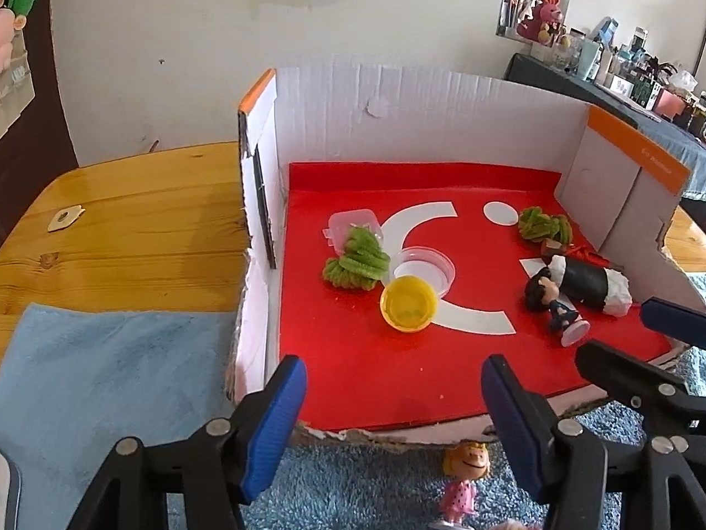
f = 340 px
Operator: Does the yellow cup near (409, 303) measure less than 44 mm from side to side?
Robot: Yes
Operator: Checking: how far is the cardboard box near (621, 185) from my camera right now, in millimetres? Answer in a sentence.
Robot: The estimated depth of the cardboard box near (621, 185) from the camera is 234 mm.
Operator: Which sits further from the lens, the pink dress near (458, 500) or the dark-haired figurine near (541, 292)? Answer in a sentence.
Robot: Seen from the camera, of the dark-haired figurine near (541, 292) and the pink dress near (458, 500) the further one is the dark-haired figurine.
